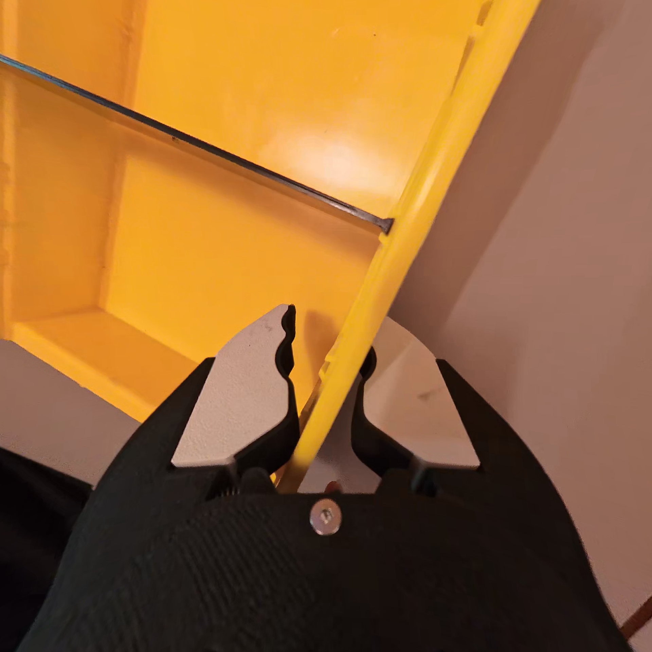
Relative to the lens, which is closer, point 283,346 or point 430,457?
point 430,457

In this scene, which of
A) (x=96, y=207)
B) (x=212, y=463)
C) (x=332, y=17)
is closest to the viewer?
(x=212, y=463)

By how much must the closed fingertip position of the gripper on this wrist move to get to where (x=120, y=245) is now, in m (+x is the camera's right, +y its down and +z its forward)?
(-0.149, -0.051, 0.054)

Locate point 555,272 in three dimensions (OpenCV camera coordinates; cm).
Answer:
(12.8, -3.0, 15.2)

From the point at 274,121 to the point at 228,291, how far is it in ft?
0.334

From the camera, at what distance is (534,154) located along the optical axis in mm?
139

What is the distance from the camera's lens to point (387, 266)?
0.260 feet

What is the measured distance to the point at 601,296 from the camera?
151 millimetres

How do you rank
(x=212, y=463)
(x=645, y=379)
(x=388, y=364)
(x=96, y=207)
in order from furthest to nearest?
1. (x=96, y=207)
2. (x=645, y=379)
3. (x=388, y=364)
4. (x=212, y=463)

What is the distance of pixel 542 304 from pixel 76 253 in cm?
30.1

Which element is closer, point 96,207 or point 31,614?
point 96,207

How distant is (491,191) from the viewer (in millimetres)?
147

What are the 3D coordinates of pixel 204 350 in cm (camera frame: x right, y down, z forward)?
(-8.8, 1.8, 19.8)

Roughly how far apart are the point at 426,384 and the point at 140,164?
21.8 centimetres

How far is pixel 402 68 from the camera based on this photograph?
12.9cm

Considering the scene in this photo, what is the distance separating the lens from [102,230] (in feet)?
0.641

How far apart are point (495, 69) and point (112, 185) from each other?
8.99 inches

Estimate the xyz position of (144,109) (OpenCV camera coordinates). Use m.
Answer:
(-0.110, -0.132, 0.166)

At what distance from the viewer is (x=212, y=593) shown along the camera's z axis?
0.135 feet

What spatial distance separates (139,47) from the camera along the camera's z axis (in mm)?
159

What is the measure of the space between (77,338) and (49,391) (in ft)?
0.424

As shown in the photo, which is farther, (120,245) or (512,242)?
(120,245)

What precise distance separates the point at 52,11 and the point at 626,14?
0.262 metres

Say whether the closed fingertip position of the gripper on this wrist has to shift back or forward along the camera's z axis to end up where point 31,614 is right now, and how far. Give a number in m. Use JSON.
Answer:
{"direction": "forward", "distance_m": 0.145}

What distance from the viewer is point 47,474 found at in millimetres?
310

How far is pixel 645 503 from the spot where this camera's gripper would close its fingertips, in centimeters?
24.1

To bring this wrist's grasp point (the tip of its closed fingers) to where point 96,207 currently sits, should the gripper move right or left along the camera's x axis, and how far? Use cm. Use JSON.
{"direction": "left", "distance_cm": 15.7}
